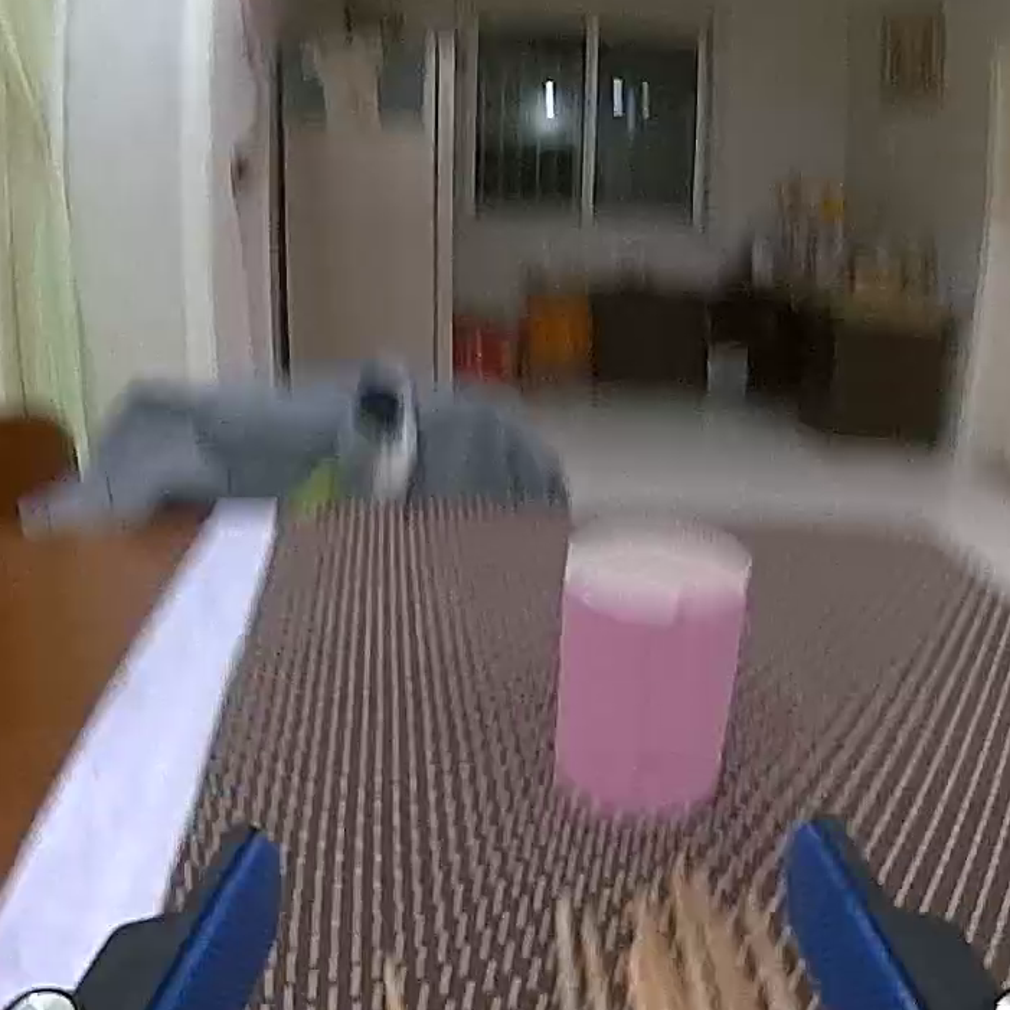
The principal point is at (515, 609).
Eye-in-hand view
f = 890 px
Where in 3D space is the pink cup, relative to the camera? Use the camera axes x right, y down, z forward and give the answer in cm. (4.9, -0.1, 34.4)
